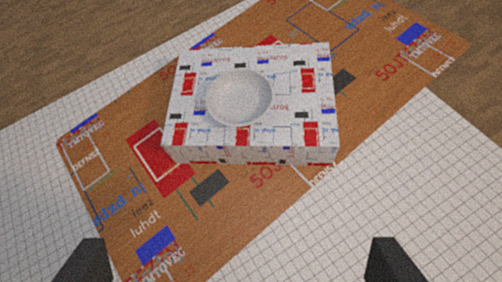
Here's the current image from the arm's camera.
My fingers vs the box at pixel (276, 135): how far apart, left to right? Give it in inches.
It's 1.7 in right.
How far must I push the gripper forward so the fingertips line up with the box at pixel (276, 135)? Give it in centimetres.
19.8 cm or so.
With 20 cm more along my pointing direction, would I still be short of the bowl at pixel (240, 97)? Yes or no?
yes
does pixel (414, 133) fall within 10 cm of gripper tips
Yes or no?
no
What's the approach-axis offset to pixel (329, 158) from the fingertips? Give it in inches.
8.0 in in the pointing direction.
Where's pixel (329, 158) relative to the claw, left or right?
Right!
